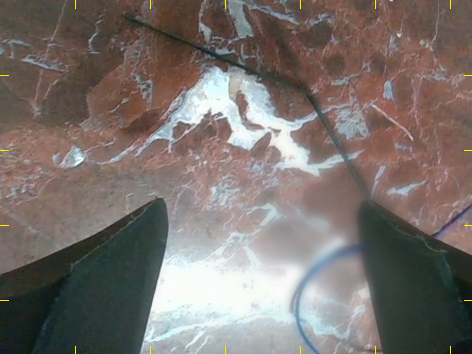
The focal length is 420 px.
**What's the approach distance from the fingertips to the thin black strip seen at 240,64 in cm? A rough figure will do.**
6 cm.

